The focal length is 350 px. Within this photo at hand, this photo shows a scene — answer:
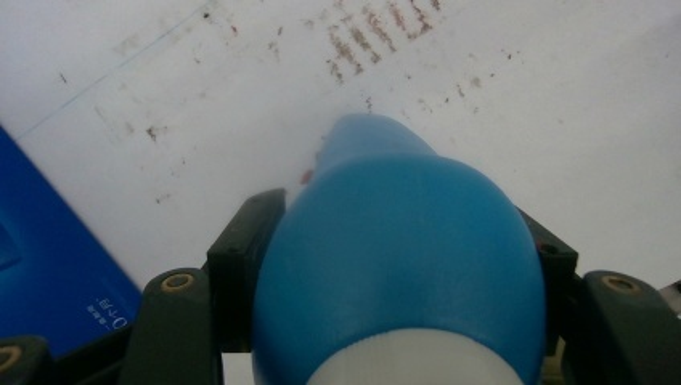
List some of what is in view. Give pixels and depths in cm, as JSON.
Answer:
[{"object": "bottle", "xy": [392, 265], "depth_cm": 6.3}]

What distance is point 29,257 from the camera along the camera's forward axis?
182 mm

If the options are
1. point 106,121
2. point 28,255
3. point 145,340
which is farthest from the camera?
point 106,121

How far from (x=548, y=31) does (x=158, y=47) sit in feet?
0.728

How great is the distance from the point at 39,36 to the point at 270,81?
131mm

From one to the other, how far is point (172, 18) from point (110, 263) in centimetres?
15.5

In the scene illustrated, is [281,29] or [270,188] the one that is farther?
[270,188]

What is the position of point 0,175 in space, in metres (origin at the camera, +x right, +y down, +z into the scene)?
(-0.186, -0.010, 0.189)

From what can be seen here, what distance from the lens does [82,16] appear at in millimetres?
192

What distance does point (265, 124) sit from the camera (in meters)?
0.208

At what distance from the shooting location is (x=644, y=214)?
225 mm

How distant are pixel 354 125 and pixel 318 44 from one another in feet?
0.178

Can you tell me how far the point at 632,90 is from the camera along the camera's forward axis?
0.675ft

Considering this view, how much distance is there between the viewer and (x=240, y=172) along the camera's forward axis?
0.705 feet

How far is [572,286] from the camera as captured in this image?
0.246 feet

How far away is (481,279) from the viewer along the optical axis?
6.4 centimetres

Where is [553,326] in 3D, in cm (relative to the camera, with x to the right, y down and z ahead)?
(4.8, 3.0, 7.8)

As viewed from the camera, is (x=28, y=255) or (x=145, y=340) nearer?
(x=145, y=340)
